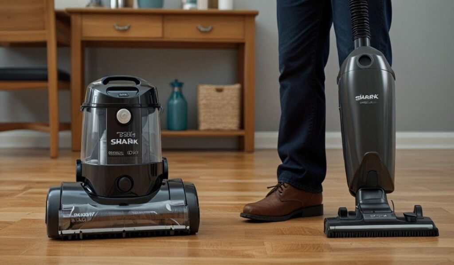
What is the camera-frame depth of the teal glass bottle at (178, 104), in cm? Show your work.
Edges: (177, 79), (176, 130)
Real size across the line of sight ≈ 29.7 cm
Size in pixels = √((177 - 176)² + (130 - 79)²) = 51 px
Focal length ≈ 530 px
Distance = focal length × real size / size in pixels = 530 × 29.7 / 51 = 308.6 cm
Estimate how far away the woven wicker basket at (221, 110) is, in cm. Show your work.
Edges: (218, 84), (218, 130)
Real size across the line of sight ≈ 25.9 cm
Size in pixels = 130 - 84 = 46 px
Distance = focal length × real size / size in pixels = 530 × 25.9 / 46 = 298.4 cm
